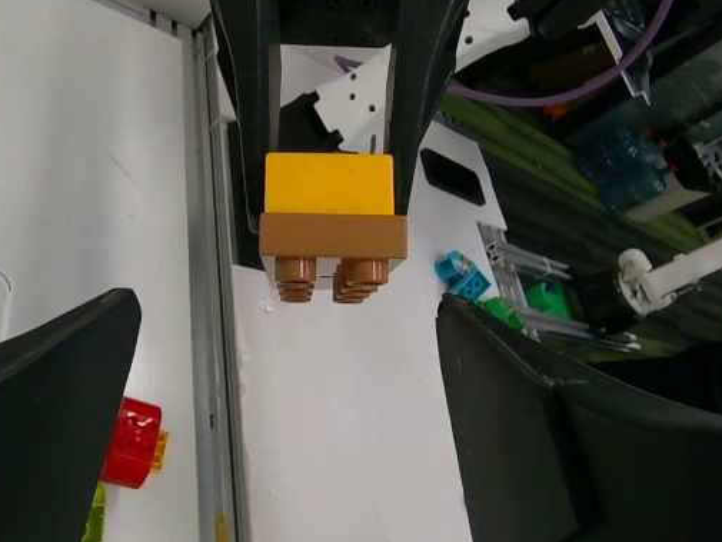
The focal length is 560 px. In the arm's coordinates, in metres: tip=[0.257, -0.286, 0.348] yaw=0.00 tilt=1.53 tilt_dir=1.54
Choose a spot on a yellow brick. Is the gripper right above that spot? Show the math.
Yellow brick: at (305, 183)
Spot straight below the gripper: (280, 305)
Error right in the image: about -0.009 m (measured in the arm's xy plane; from this camera angle, the point appears right of the landing spot)
Error up in the image: about 0.021 m
Image right, in the arm's axes = (cos(yaw), sin(yaw)) = (cos(0.00), sin(0.00)) = (1.000, 0.000)
Image up, in the arm's axes = (-sin(yaw), cos(yaw)) = (0.000, 1.000)
Move = error right * image right + error up * image up = -0.009 * (1.000, 0.000) + 0.021 * (0.000, 1.000) = (-0.009, 0.021) m
Target = tip + move = (0.257, -0.286) + (-0.009, 0.021) = (0.248, -0.265) m
Distance to move = sqrt((-0.009)^2 + 0.021^2) = 0.023 m
Lined up (within 0.02 m)? 0.023 >= 0.02, so no
